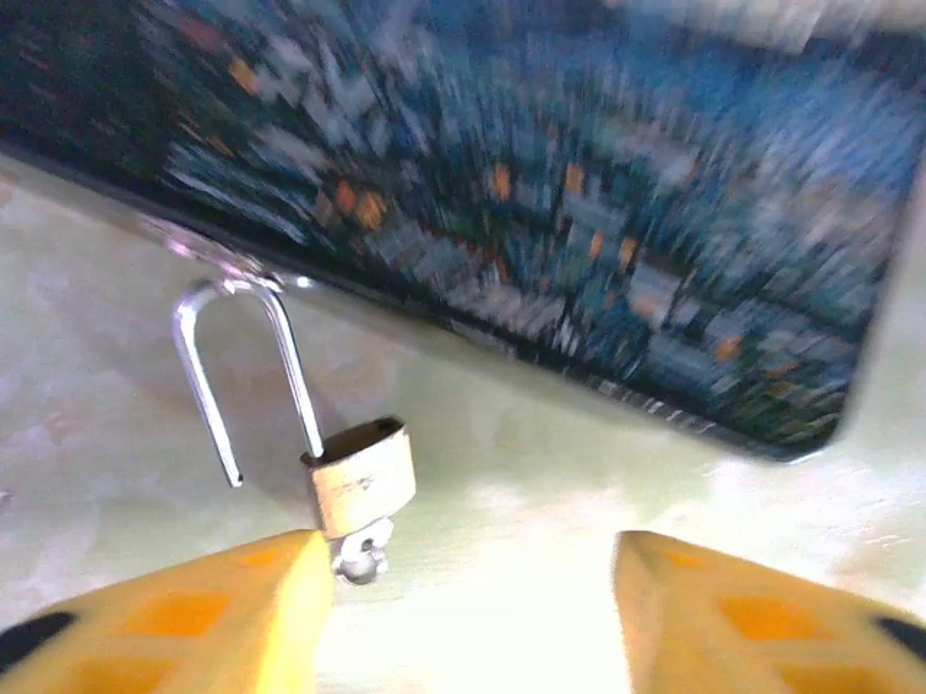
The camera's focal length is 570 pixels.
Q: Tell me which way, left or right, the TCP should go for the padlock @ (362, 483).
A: Left
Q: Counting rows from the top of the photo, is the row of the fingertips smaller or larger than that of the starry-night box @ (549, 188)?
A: Larger
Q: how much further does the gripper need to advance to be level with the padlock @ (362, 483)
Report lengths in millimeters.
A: About 49 millimeters
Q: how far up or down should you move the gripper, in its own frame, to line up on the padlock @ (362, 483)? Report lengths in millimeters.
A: Down by 37 millimeters
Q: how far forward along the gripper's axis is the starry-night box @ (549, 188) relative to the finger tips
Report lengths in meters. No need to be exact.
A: About 0.03 meters
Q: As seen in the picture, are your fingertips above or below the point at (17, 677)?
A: Above
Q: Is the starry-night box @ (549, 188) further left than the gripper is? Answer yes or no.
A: No
